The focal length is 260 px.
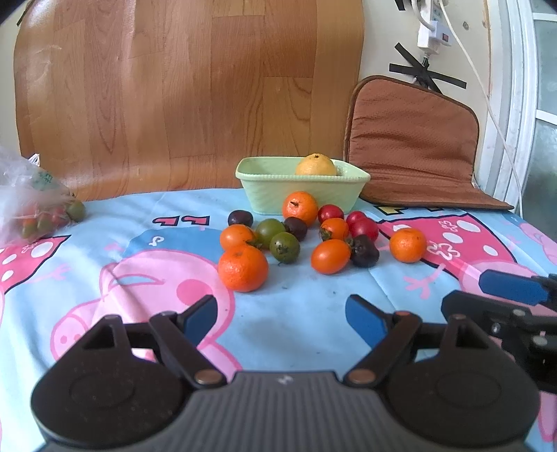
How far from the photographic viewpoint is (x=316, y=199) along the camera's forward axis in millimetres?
305

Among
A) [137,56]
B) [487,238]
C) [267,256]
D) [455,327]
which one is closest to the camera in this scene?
[455,327]

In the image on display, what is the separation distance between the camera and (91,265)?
20.8 centimetres

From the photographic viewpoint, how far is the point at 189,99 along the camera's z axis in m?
0.382

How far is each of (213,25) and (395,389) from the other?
19.44 inches

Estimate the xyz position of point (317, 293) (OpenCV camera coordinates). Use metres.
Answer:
(0.025, 0.042, 0.198)

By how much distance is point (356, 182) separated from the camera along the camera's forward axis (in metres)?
0.296

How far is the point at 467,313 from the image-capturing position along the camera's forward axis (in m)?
0.104

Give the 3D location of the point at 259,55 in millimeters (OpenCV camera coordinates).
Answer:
(-43, -308, 353)

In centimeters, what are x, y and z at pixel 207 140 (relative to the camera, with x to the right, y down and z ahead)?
(-14.0, -18.0, 43.3)

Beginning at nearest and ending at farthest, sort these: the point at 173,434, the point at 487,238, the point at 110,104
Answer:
the point at 173,434
the point at 487,238
the point at 110,104

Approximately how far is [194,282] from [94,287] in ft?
0.319

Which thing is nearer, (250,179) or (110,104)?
(250,179)

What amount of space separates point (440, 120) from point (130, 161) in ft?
2.133

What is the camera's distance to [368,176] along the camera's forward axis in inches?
12.12

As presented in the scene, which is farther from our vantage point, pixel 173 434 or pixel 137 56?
pixel 137 56

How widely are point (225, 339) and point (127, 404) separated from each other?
4.63 inches

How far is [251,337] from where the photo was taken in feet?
0.521

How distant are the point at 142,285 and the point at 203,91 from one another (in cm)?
34.7

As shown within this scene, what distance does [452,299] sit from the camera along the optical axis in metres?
0.115

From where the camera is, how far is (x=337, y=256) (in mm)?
208

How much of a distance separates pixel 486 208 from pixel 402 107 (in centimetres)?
25.3

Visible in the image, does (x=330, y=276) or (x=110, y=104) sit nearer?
(x=330, y=276)
